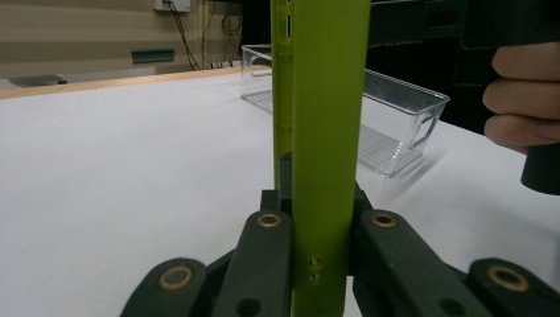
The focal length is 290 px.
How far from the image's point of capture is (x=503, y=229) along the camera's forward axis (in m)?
0.248

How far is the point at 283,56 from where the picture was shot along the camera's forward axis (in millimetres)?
106

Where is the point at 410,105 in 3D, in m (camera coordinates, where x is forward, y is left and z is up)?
(0.342, -0.155, 0.064)

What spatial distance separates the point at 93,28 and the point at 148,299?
4.949 ft

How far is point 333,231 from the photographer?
0.249ft

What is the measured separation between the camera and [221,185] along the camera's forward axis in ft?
0.808

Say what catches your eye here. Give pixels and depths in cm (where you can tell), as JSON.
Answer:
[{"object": "case", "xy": [322, 119], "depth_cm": 6.6}, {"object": "bin", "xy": [403, 105]}]

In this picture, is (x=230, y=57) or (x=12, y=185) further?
(x=230, y=57)

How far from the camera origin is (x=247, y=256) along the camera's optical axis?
0.061 meters

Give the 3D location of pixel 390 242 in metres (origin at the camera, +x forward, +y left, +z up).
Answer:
(0.065, -0.025, -0.019)

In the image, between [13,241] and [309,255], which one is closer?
[309,255]

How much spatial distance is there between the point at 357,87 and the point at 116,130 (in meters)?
0.304

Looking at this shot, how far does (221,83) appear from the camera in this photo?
1.550 feet

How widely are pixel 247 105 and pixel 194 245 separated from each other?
260mm

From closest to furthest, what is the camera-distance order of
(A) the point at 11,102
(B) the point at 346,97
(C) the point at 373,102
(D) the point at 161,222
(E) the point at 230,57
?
(B) the point at 346,97 < (D) the point at 161,222 < (C) the point at 373,102 < (A) the point at 11,102 < (E) the point at 230,57

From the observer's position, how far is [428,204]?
265mm

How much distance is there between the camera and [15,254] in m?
0.165

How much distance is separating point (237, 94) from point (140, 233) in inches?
11.46
